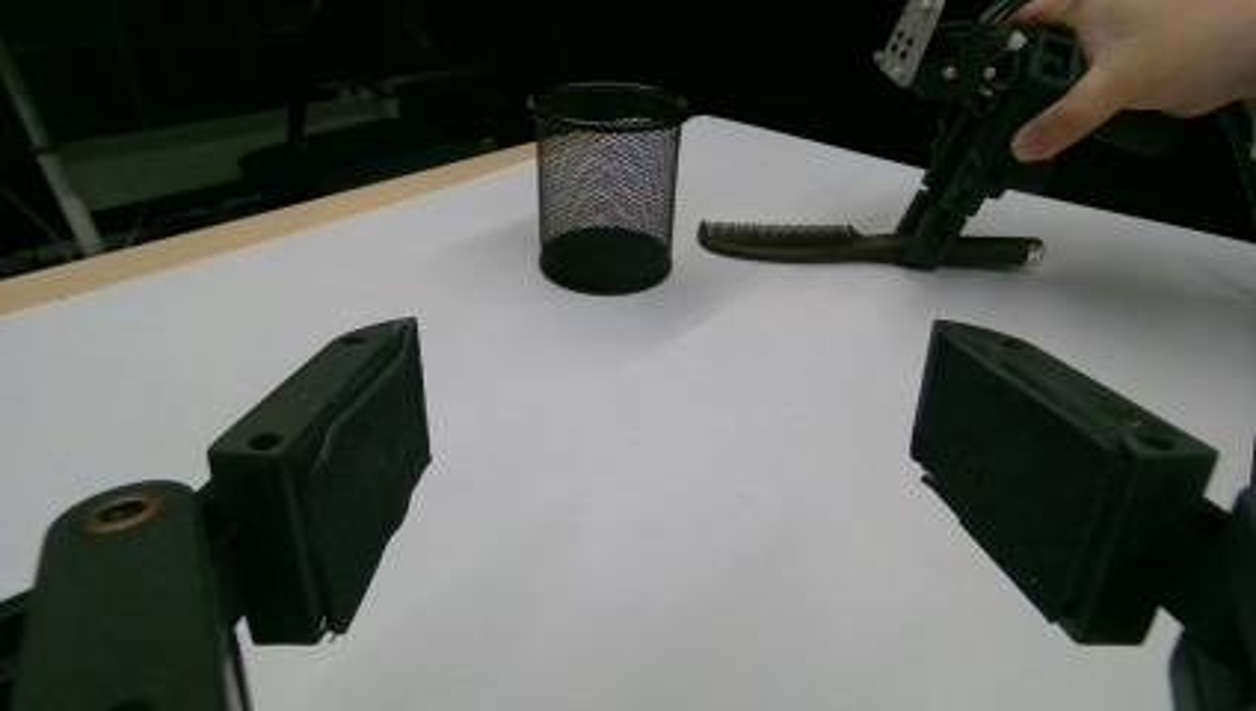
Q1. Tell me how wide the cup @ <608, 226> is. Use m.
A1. around 0.074 meters

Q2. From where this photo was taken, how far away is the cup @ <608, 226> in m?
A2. around 0.354 meters

